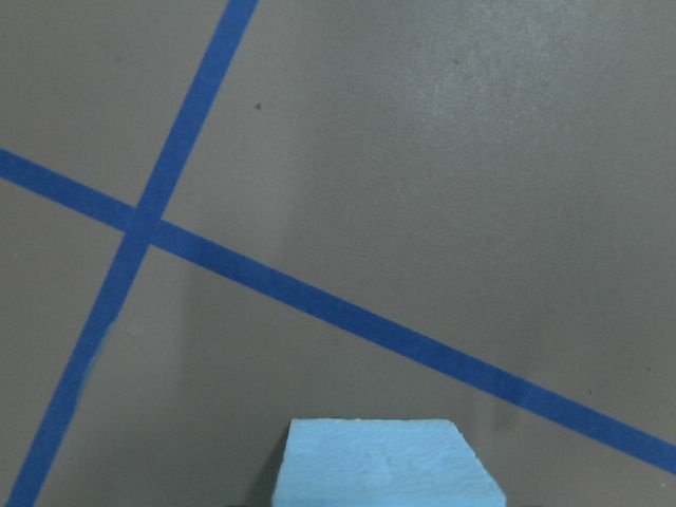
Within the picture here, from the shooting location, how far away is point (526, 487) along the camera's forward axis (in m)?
0.178

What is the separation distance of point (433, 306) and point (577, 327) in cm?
5.3

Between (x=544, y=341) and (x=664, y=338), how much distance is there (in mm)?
44

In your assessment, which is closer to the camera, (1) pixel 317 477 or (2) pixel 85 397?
(1) pixel 317 477

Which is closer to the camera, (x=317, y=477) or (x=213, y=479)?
(x=317, y=477)

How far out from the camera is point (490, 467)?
7.02 inches

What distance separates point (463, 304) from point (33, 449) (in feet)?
0.545

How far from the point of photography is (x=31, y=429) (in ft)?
0.587

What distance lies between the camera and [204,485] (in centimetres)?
17.9

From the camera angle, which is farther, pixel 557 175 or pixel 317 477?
pixel 557 175

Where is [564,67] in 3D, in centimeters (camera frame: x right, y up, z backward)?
(8.2, 6.7, -17.5)

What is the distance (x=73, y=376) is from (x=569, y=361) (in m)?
0.181

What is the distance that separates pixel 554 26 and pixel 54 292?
0.205m

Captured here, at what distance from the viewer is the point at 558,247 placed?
0.177 metres

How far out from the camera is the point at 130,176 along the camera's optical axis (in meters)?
0.177

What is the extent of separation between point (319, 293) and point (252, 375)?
39mm

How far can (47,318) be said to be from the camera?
0.585ft

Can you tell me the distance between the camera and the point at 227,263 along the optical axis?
0.178m

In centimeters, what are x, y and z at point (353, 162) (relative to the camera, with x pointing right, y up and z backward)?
(0.6, 3.3, -17.7)

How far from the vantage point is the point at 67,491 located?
0.588 ft

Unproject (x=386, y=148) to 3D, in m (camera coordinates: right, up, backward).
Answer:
(0.018, 0.038, -0.176)
